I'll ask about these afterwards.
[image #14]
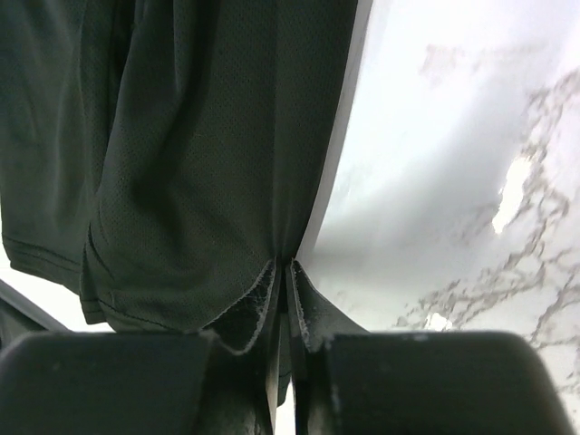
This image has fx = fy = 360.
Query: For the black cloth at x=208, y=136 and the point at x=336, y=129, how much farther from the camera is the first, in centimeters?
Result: Around 2.3 cm, I think.
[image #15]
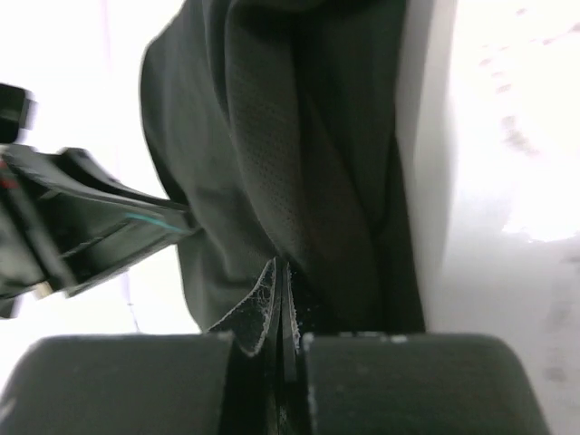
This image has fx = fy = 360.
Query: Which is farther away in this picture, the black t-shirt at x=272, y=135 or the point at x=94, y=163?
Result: It's the point at x=94, y=163.
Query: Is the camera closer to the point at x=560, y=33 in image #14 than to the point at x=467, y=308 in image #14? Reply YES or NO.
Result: YES.
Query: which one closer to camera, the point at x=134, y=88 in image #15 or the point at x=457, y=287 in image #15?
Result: I'd say the point at x=457, y=287 in image #15.
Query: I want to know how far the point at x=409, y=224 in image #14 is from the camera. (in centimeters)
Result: Depth: 12.6 cm.
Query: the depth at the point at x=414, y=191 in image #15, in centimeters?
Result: Looks like 10.2 cm.
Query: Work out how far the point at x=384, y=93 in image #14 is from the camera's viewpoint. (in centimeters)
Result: Depth: 11.7 cm.
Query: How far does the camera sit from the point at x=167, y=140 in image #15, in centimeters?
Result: Its depth is about 21.5 cm.
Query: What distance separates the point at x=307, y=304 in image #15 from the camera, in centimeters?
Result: Around 9.5 cm.
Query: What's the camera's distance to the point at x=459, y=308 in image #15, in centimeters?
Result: 9.3 cm from the camera.
